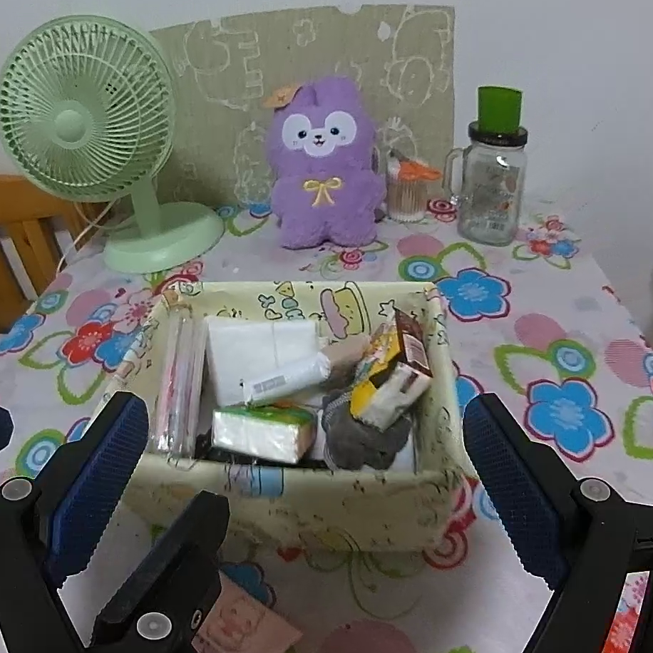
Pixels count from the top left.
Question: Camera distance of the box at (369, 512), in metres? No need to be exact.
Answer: It's roughly 0.19 metres from the lens.

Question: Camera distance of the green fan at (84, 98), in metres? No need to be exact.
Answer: It's roughly 0.37 metres from the lens.

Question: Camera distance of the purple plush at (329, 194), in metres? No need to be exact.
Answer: It's roughly 0.51 metres from the lens.

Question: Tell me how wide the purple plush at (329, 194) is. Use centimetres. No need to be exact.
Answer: Just about 12 centimetres.

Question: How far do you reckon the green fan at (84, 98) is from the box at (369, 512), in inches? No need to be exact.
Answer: Around 17 inches.

